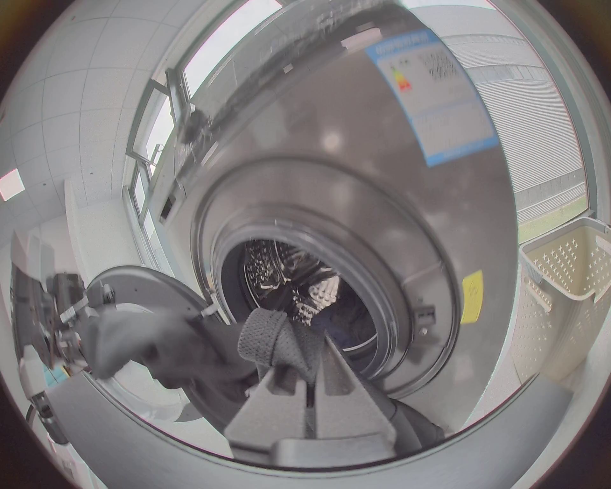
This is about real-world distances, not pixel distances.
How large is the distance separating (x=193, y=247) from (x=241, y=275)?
0.391 ft

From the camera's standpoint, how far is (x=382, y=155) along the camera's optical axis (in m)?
0.110

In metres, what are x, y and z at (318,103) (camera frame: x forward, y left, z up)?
(0.114, -0.011, 0.118)

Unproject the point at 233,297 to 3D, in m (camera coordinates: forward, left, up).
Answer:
(0.324, 0.152, -0.115)

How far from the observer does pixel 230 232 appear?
0.224 meters

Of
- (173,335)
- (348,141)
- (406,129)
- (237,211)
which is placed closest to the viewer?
(406,129)

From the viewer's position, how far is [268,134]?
0.470 feet

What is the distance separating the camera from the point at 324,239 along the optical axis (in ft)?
0.534

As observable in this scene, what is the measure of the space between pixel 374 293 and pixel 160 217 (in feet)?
1.553

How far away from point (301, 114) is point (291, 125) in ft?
0.044

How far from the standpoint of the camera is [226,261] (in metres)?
0.265

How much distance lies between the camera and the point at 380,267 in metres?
0.149

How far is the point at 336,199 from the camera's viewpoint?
144mm

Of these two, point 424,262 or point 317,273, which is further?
point 317,273

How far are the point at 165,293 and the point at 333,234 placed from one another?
0.360 m

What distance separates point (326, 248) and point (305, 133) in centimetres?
10.9

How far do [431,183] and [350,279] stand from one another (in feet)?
0.368

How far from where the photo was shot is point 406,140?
9.8 cm

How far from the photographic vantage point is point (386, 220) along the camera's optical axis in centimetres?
13.0

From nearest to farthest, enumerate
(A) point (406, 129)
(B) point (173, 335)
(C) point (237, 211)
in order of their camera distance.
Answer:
(A) point (406, 129) < (C) point (237, 211) < (B) point (173, 335)

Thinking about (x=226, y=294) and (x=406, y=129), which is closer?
(x=406, y=129)

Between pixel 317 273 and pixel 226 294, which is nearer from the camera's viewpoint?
pixel 226 294

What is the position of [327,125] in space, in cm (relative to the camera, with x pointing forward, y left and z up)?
(11.9, -1.8, 9.8)
